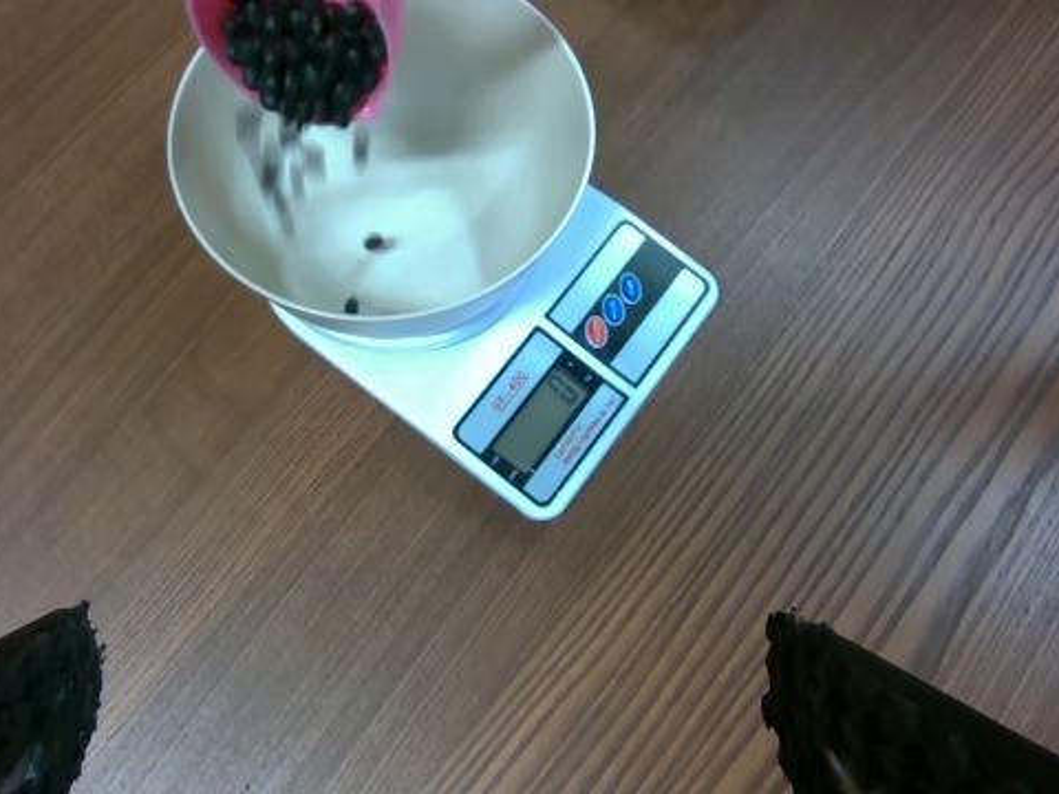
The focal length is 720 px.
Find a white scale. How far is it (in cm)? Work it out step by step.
Position in the image: (521, 389)
Edge pixels: (410, 423), (594, 188)
Size in the image = √((594 - 410)² + (423 - 188)²) = 298 px
True size ≈ 15.0 cm
Distance from the camera = focal length · true size / size in the image = 720 · 15.0 / 298 = 36.2 cm
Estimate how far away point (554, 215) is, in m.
0.288
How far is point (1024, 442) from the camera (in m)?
0.349
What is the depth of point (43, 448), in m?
0.353
